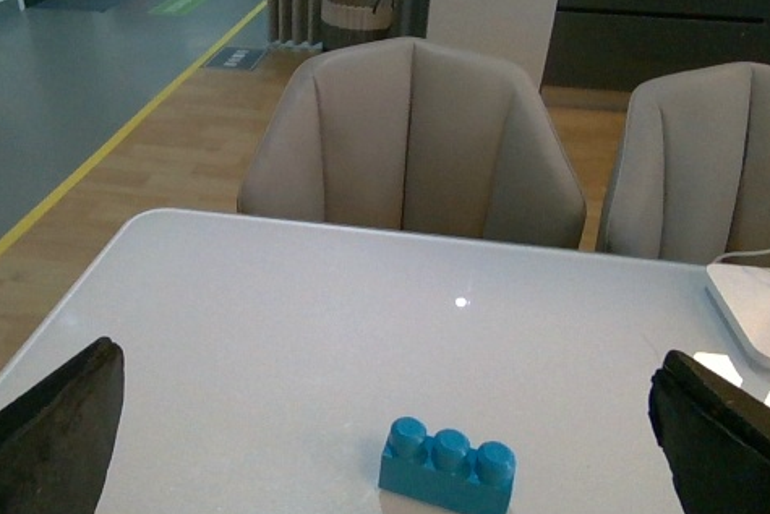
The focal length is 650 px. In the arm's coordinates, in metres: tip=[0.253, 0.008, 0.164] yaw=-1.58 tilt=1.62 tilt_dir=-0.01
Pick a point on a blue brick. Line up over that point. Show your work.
Blue brick: at (436, 471)
Where the gripper would land: below the picture
Error right in the picture: about 0.077 m
Error up in the picture: about 0.246 m
Picture right, in the arm's axes = (cos(yaw), sin(yaw)) = (cos(-1.58), sin(-1.58)) = (-0.009, -1.000)
Picture up, in the arm's axes = (-sin(yaw), cos(yaw)) = (1.000, -0.009)
Move = error right * picture right + error up * picture up = 0.077 * (-0.009, -1.000) + 0.246 * (1.000, -0.009) = (0.245, -0.079) m
Target = tip + move = (0.253, 0.008) + (0.245, -0.079) = (0.498, -0.071) m
Length of the move = sqrt(0.245^2 + (-0.079)^2) = 0.257 m
Lined up before the move (within 0.02 m)? 0.257 >= 0.02, so no
